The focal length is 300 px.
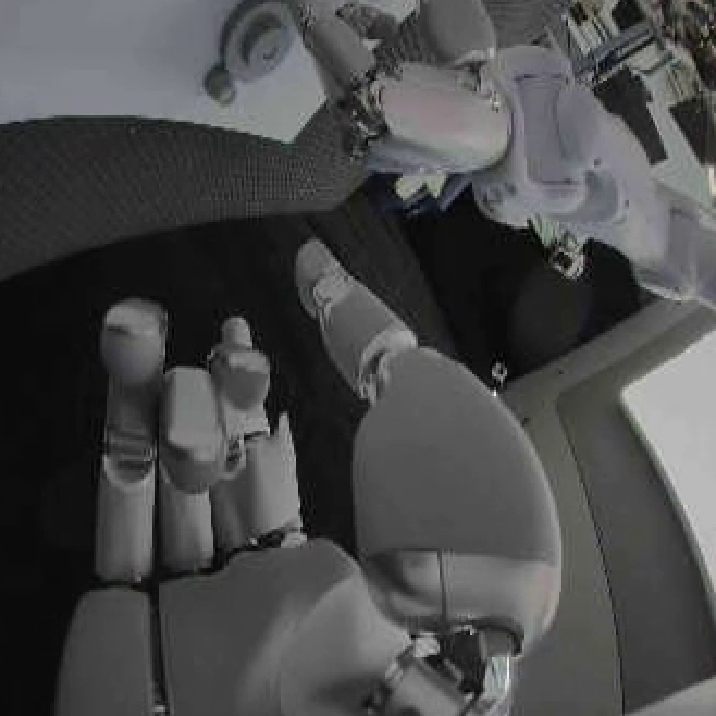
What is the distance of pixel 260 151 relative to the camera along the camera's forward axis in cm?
30.1

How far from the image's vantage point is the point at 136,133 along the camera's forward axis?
0.494 feet

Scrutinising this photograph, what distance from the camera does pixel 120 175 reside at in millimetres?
168

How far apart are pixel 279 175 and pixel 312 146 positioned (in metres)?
0.06

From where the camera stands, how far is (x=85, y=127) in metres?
0.11

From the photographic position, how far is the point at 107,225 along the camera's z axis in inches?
7.74

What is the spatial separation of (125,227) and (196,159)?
92 mm

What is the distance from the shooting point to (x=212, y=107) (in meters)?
0.19

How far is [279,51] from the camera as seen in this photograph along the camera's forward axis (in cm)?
16.4

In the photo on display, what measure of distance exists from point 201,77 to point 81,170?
104mm

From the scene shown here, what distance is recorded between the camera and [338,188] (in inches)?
24.70

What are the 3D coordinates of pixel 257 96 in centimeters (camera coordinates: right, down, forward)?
(-8.3, -19.3, 21.6)

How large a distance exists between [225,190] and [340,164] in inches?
10.40

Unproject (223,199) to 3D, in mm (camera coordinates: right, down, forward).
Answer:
(-171, -170, 335)

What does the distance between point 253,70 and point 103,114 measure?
10.6 cm

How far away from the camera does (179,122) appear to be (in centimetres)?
17.7

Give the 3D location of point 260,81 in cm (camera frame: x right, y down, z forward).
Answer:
(-7.6, -19.4, 20.1)
